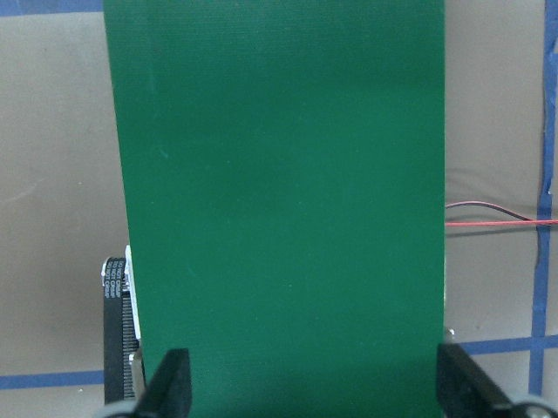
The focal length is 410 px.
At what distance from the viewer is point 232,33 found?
0.578ft

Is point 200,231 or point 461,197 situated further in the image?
point 461,197

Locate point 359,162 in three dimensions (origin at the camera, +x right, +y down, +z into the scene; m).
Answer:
(0.036, -0.021, 0.186)

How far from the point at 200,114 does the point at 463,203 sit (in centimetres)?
16.5

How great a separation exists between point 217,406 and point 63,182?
0.16 m

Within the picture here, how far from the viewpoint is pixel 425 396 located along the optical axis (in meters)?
0.21

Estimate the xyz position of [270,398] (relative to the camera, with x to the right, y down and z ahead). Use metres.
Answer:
(-0.005, 0.096, 0.204)

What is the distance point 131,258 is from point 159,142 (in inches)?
2.19

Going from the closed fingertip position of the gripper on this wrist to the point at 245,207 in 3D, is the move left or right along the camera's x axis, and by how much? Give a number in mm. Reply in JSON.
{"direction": "left", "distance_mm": 28}

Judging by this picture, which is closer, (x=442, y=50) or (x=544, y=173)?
(x=442, y=50)

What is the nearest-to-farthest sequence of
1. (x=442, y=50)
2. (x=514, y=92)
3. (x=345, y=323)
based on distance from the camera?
(x=442, y=50), (x=345, y=323), (x=514, y=92)

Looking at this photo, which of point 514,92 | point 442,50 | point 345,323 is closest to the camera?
point 442,50

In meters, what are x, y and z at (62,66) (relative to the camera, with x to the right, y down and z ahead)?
(-0.132, -0.086, 0.244)

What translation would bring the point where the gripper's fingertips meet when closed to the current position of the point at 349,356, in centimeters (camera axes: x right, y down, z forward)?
(2.2, 1.6, 4.2)

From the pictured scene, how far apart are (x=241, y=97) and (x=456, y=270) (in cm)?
18.8

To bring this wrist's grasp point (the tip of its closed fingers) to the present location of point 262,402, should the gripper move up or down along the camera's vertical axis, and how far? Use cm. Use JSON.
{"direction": "down", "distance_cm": 4.0}

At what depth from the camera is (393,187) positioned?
0.19m

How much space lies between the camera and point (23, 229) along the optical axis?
0.844 ft

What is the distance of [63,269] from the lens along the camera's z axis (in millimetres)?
262

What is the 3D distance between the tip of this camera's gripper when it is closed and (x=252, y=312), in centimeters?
4.5

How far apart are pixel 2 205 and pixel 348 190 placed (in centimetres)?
21.7

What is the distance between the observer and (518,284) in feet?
0.91

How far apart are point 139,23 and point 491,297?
0.27 metres

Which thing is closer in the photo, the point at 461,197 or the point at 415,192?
the point at 415,192

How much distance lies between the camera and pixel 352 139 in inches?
7.27

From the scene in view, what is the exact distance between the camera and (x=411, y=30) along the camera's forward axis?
17.7 cm

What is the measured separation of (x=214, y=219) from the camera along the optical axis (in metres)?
0.19
